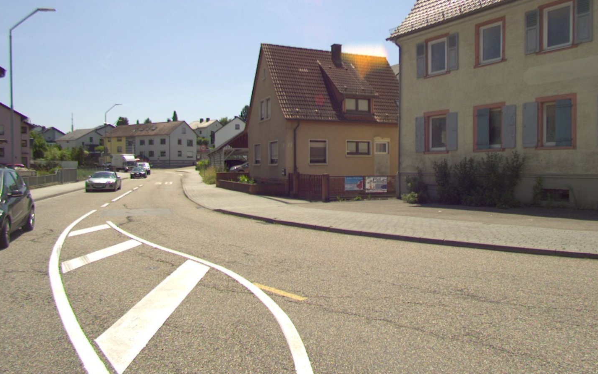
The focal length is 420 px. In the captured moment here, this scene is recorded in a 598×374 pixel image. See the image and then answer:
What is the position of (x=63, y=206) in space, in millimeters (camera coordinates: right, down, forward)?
(-10244, 780, 18892)

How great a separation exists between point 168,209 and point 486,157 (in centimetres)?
1284

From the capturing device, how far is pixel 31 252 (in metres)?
8.48

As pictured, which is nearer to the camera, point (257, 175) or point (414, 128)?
point (414, 128)

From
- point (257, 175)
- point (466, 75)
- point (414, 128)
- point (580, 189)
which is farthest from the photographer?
point (257, 175)

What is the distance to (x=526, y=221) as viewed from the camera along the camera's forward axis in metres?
11.1

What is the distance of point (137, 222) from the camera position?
43.3ft

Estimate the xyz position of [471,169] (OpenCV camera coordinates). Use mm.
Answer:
(6546, -621, 15517)

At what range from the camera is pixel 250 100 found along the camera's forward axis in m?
29.1

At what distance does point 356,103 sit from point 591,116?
14.1 meters

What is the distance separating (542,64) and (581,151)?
122 inches

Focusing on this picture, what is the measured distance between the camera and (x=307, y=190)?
2392 cm

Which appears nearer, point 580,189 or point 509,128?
point 580,189

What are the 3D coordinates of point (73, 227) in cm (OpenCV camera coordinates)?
(-630, 108, 1213)

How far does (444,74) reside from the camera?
16.8 metres

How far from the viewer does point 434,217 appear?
12.6 m

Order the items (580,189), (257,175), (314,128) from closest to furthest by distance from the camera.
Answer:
(580,189) < (314,128) < (257,175)

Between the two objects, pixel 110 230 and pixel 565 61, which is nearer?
pixel 110 230

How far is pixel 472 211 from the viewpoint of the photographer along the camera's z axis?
44.4 feet

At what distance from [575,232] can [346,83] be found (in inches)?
735

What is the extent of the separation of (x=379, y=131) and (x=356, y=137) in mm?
1700

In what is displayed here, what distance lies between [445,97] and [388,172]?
31.1 ft

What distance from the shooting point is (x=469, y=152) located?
15952 millimetres
